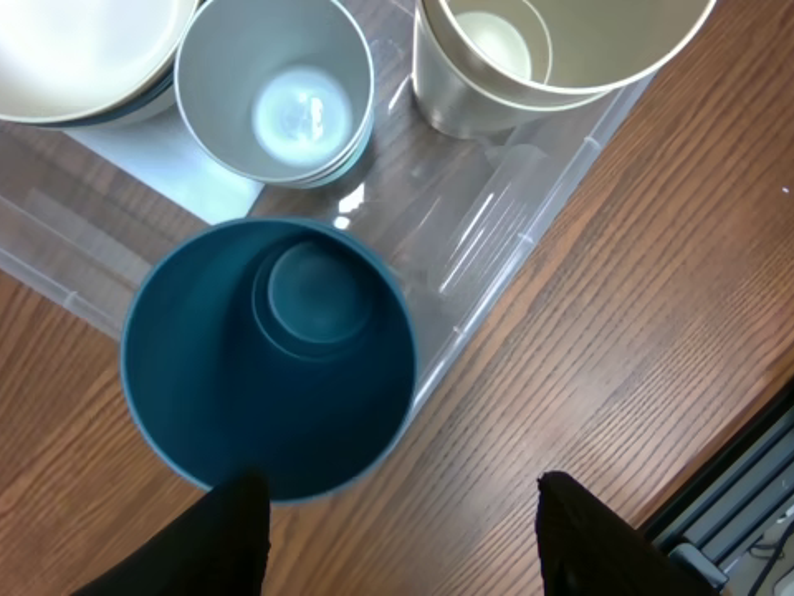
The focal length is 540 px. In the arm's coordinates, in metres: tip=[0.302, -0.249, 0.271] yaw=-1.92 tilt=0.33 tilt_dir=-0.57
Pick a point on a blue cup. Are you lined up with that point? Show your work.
Blue cup: pixel (270, 361)
Spot straight below the gripper: (376, 293)
Offset right in the picture ≈ -0.056 m
Offset up in the picture ≈ -0.024 m
Picture right, in the arm's axes = (cos(yaw), sin(yaw)) = (cos(-1.92), sin(-1.92)) = (-0.342, -0.940)
Picture up, in the arm's axes = (-sin(yaw), cos(yaw)) = (0.940, -0.342)
Move = offset right · picture right + offset up · picture up = -0.056 · (-0.342, -0.940) + (-0.024) · (0.940, -0.342) = (-0.003, 0.061) m
New position = tip + move = (0.302, -0.249) + (-0.003, 0.061) = (0.299, -0.188) m
Length of the move = √((-0.003)² + 0.061²) = 0.061 m
Lined up (within 0.02 m)? 0.061 ≥ 0.02, so no
